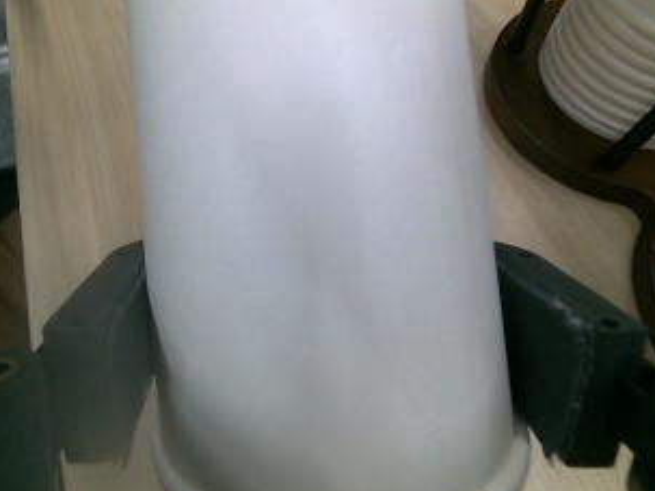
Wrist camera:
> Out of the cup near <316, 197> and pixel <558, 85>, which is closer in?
the cup near <316, 197>
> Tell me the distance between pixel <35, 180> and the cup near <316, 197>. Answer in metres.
0.18 m
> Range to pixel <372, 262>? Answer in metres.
0.05 m
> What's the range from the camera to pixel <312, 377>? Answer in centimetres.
5 cm
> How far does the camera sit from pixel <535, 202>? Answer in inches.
7 in
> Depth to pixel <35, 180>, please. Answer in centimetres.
18 cm
